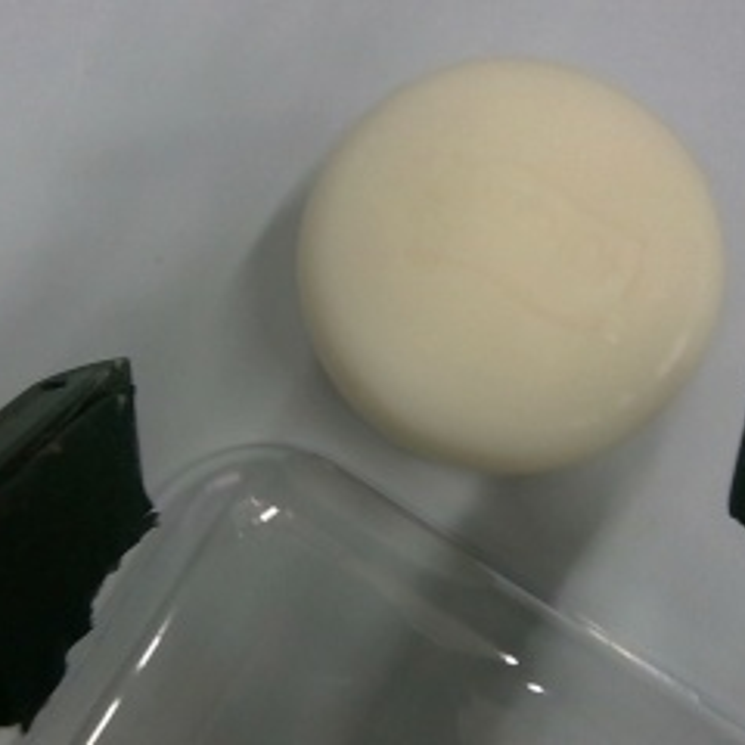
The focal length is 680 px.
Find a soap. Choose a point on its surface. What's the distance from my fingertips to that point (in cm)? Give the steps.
Where the fingertips would meet: pixel (433, 417), depth ≈ 11.4 cm
Soap: pixel (510, 240), depth ≈ 9.9 cm
Forward = object depth - fingertip depth = 9.9 - 11.4 = -1.5 cm
Right of the fingertips ≈ 1.0 cm
Down from the fingertips ≈ -2.7 cm
Straight-line distance = sqrt(forward^2 + right^2 + down^2) = sqrt((-1.5)^2 + 1.0^2 + (-2.7)^2) = 3.2 cm
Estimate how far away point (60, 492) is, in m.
0.07
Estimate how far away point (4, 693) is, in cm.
6.5
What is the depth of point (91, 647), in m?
0.13
